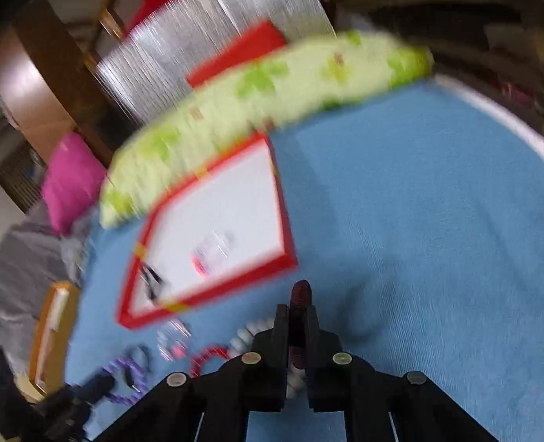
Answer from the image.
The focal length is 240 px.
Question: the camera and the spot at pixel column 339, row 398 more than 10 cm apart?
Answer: No.

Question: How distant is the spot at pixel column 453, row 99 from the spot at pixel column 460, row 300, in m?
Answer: 0.332 m.

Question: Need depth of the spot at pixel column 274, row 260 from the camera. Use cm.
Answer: 20.0 cm.

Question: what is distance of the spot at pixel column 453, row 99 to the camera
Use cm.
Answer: 26.6 cm.

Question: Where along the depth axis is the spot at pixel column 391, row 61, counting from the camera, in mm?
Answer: 332 mm.

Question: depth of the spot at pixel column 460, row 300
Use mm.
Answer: 121 mm.

